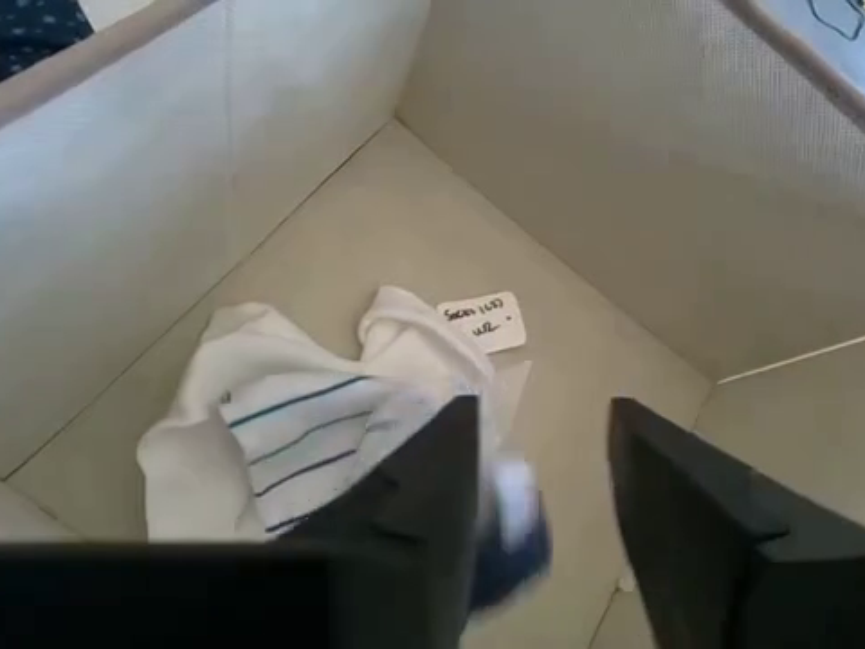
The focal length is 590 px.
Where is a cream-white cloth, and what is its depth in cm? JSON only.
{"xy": [289, 417], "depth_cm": 26.7}
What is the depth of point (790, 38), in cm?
21.4
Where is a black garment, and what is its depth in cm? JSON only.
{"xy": [20, 42], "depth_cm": 30.2}
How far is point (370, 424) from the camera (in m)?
0.277
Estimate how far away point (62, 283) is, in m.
0.179
